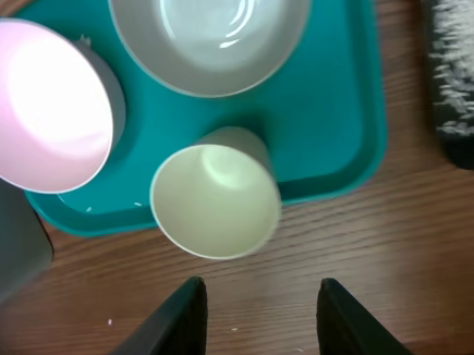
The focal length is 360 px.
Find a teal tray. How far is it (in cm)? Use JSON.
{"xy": [313, 110], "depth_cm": 27.1}
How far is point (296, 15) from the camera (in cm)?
22.9
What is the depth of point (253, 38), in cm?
25.2
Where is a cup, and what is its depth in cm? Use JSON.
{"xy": [214, 190], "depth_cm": 24.7}
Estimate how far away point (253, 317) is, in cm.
34.7
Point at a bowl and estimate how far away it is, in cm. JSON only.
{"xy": [211, 26], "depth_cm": 25.2}
